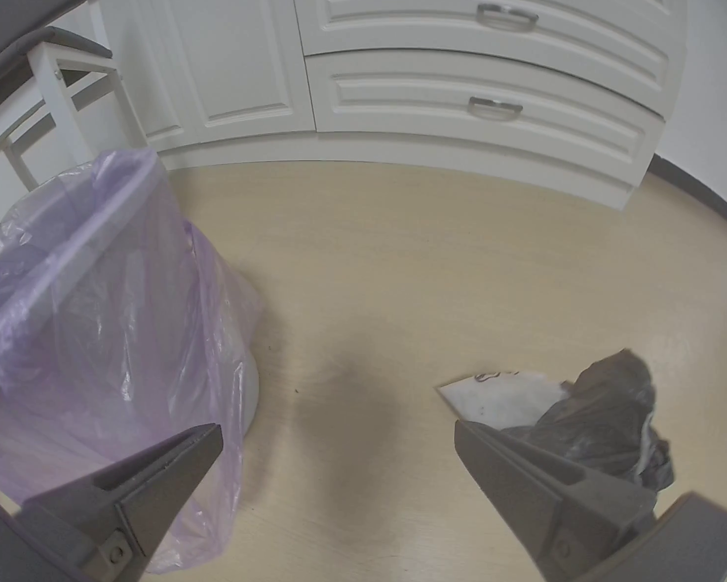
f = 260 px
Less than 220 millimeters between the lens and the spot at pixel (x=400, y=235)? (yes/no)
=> no
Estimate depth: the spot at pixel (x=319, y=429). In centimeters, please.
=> 23.9
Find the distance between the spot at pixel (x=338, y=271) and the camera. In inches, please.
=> 14.9
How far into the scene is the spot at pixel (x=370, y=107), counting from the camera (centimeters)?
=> 50.1
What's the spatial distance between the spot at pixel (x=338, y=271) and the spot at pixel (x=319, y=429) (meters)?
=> 0.221
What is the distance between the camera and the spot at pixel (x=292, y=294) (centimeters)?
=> 35.3
